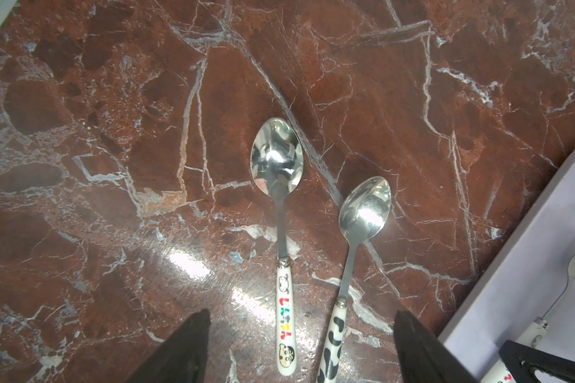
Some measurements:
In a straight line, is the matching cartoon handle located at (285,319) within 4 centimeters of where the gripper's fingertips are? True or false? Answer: false
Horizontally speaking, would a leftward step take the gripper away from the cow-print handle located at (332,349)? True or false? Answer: true
